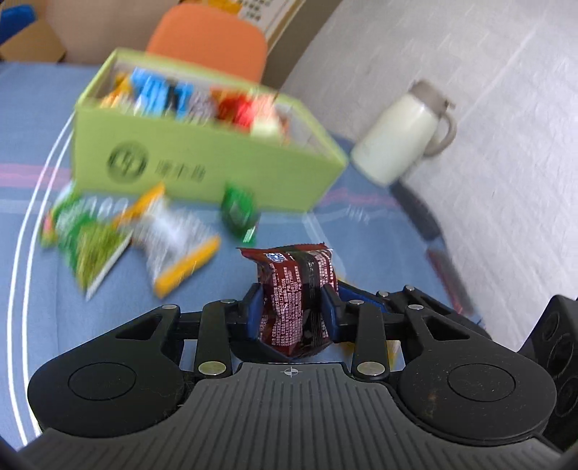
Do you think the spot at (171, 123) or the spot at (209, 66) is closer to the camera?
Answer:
the spot at (171, 123)
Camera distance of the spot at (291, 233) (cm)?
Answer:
31.4 centimetres
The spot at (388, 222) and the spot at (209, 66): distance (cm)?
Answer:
61.4 centimetres
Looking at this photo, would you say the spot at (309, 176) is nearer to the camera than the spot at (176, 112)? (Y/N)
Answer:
N
